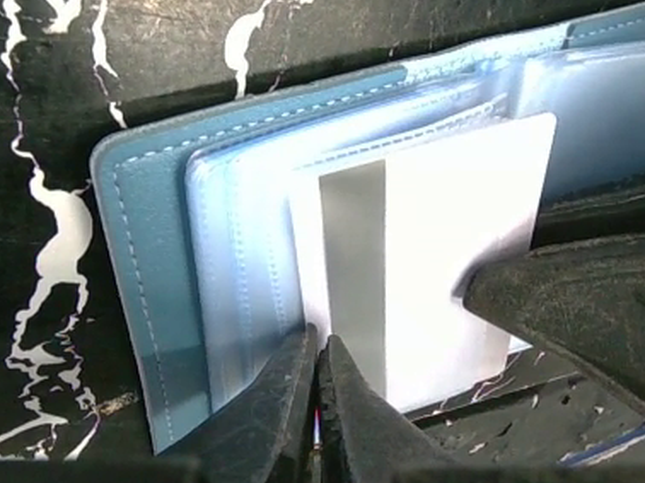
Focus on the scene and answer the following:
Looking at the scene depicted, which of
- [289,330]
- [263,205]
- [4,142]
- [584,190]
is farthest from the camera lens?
[584,190]

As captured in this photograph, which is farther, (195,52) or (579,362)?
(579,362)

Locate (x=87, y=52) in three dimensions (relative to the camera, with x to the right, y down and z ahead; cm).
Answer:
(-3.3, -2.7, 9.6)

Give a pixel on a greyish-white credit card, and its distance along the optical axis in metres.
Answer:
[429,253], 0.145 metres

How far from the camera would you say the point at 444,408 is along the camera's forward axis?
0.742 feet

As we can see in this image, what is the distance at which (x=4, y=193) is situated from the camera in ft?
0.331

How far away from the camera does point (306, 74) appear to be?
117 millimetres

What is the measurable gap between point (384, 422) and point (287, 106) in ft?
0.182

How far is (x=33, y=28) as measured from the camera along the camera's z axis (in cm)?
9.0

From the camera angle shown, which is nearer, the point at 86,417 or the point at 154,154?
the point at 154,154

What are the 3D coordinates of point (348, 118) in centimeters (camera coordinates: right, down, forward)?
(0.5, -2.2, 11.9)

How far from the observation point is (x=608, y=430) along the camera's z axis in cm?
34.2

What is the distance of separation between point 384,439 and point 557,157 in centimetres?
9.8

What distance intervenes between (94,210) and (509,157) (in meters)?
0.082

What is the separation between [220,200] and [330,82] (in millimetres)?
28

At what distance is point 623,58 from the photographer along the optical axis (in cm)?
14.9

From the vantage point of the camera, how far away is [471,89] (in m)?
0.132

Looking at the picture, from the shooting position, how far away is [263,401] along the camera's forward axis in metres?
0.097
